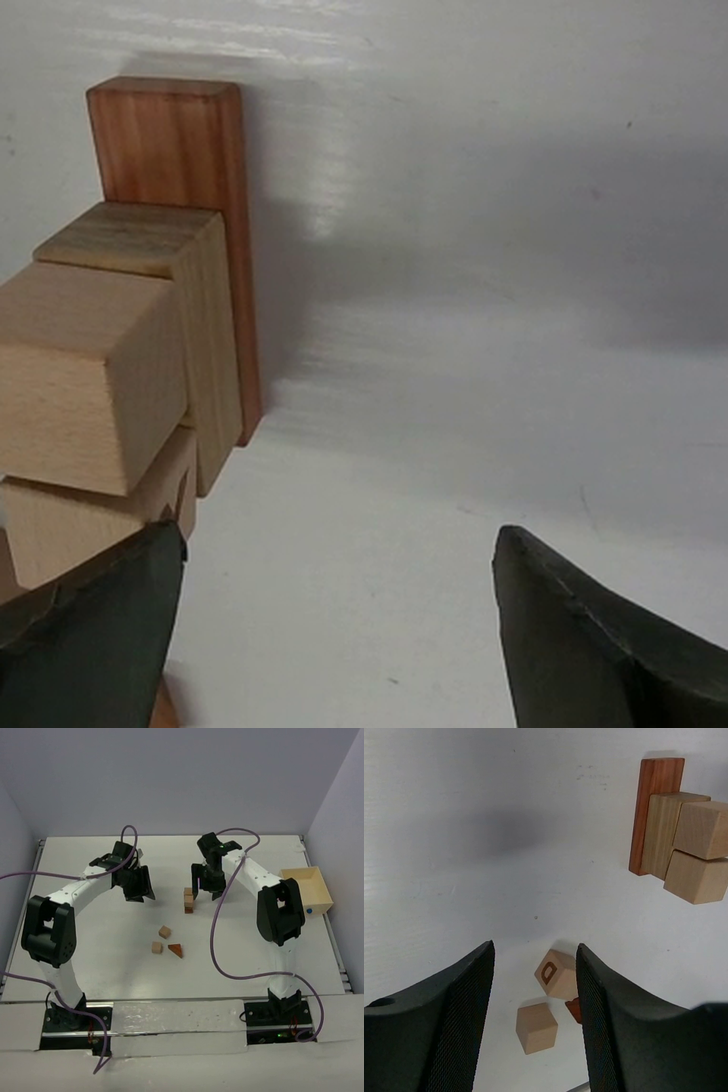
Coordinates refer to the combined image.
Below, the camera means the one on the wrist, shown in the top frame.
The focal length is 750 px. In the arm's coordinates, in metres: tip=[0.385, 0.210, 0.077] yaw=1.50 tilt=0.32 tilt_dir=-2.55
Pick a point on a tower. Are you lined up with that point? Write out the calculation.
Tower: pixel (128, 311)
Where the gripper would land: (391, 381)
Gap right in the image ≈ -0.036 m
Gap up in the image ≈ 0.046 m
Image right, in the arm's axes = (cos(yaw), sin(yaw)) = (cos(1.50), sin(1.50)) = (0.071, 0.997)
Image up, in the arm's axes = (-sin(yaw), cos(yaw)) = (-0.997, 0.071)
Move = gap right × image right + gap up × image up = -0.036 × (0.071, 0.997) + 0.046 × (-0.997, 0.071) = (-0.048, -0.033) m
New position = tip + move = (0.385, 0.210) + (-0.048, -0.033) = (0.337, 0.177) m
Distance to move = √((-0.048)² + (-0.033)²) = 0.058 m
Lined up (within 0.02 m)? 0.058 ≥ 0.02, so no
